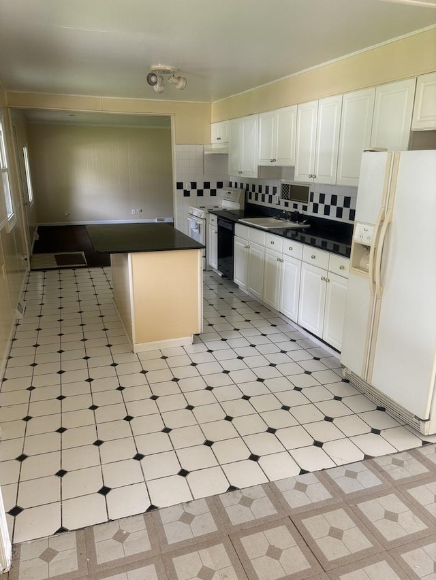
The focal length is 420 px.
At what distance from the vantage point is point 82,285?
5660 mm

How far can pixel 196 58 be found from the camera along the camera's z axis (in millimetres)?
3705

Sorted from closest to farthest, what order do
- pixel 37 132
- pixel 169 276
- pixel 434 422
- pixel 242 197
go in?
pixel 434 422
pixel 169 276
pixel 242 197
pixel 37 132

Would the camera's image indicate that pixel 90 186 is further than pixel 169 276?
Yes

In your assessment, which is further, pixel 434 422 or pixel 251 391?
pixel 251 391

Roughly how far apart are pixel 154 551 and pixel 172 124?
5615 millimetres

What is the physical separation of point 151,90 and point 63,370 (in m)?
3.72

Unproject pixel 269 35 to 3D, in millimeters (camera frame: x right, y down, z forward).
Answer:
(368, -1829, 3027)

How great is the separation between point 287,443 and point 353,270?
1.29 meters

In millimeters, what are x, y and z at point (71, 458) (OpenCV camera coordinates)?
(-824, 949, 2375)

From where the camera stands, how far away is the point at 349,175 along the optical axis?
3.61 metres

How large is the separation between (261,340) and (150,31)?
2.65 m

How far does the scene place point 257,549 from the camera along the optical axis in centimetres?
182

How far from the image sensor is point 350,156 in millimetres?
3592

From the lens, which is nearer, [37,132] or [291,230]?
[291,230]

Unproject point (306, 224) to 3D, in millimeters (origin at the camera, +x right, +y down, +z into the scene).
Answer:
(985, -730, 4723)

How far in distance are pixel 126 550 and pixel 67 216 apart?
9744 millimetres

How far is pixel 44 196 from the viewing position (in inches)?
400

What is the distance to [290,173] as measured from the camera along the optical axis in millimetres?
5062

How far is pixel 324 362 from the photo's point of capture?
3.54 metres

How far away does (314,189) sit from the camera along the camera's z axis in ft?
15.2

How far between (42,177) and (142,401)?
28.4 ft

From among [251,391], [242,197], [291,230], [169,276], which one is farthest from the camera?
[242,197]
